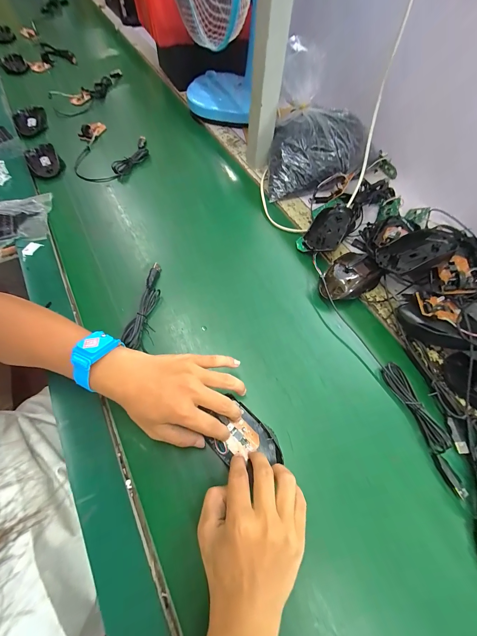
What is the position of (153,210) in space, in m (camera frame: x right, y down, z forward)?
(-0.198, -0.251, 0.582)

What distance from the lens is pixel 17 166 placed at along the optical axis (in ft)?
1.643

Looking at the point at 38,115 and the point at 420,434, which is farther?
the point at 38,115

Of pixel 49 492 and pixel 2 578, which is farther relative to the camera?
pixel 49 492

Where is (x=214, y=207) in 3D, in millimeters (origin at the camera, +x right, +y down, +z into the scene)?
(-58, -266, 598)

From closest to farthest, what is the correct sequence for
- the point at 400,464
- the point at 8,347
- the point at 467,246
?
the point at 8,347 < the point at 400,464 < the point at 467,246

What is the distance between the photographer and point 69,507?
0.354 m

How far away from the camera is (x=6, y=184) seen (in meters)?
0.490

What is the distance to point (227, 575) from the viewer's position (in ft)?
0.652

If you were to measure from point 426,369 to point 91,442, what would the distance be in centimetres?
45.7

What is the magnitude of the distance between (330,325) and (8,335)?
16.68 inches

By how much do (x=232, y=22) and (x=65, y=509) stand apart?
833 mm

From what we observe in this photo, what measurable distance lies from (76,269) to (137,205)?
19.8 cm

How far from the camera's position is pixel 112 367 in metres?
0.262

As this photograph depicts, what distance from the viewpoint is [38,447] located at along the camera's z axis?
389mm

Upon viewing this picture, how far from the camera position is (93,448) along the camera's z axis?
308 mm

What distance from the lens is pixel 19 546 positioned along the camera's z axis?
0.297 meters

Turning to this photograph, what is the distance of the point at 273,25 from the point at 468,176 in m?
0.482

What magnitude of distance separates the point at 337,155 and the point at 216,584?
63.3 cm

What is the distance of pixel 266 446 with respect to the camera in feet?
0.994

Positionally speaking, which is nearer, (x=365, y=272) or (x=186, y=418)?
(x=186, y=418)

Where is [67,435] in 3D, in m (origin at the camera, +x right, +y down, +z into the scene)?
(-0.211, 0.144, 0.306)

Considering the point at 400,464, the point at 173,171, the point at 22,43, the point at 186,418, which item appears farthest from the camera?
the point at 22,43
